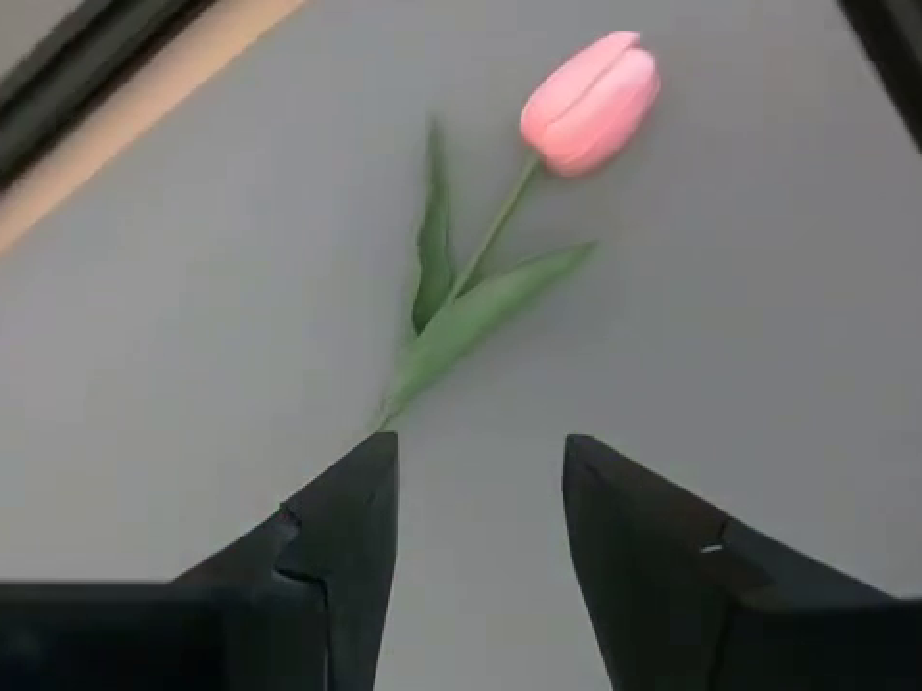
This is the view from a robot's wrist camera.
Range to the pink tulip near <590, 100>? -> 19.3 centimeters
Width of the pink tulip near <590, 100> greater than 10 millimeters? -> yep
